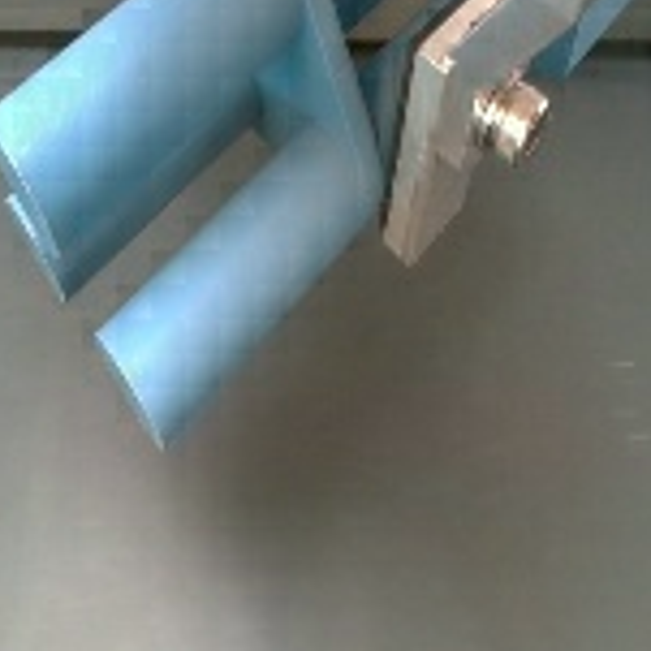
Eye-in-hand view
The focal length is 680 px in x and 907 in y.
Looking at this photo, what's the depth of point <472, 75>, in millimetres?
107 mm.
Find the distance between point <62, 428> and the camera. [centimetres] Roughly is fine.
22 cm.
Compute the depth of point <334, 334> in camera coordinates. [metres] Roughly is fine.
0.24 m.
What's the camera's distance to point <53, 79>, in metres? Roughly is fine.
0.10 m.
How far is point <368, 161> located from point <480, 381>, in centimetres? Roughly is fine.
13 cm.
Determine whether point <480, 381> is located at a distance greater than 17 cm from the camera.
Yep.
